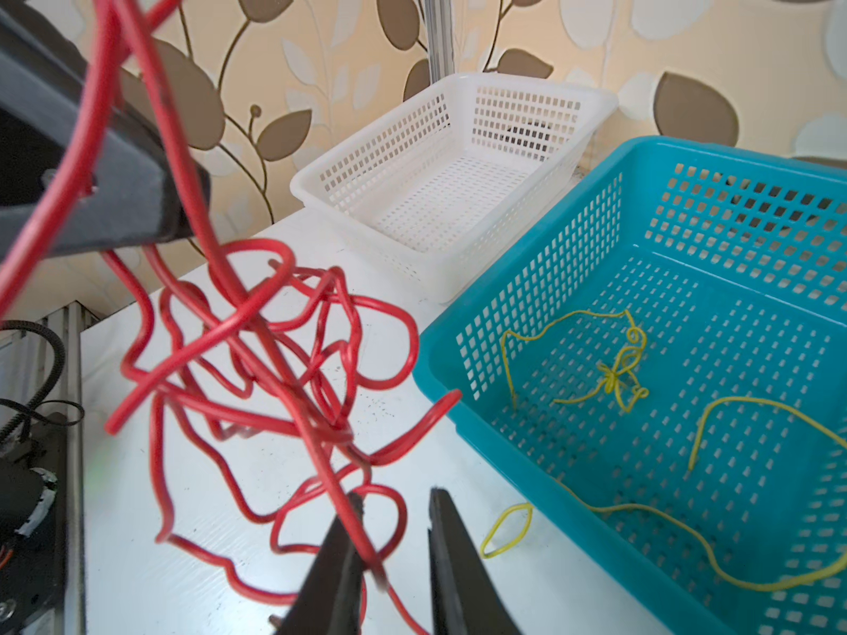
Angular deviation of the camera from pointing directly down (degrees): 39
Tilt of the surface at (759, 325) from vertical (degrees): 88
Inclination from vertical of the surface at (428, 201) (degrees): 90
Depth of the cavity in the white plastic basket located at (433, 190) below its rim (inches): 4
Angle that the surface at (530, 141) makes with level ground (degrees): 75
